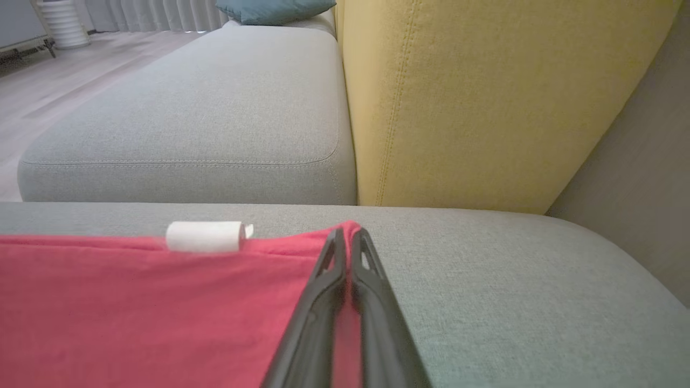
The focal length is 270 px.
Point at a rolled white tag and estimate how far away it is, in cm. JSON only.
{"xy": [204, 236], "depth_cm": 18.9}
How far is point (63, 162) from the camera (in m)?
0.383
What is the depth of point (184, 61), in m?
0.665
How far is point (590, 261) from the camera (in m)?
0.250
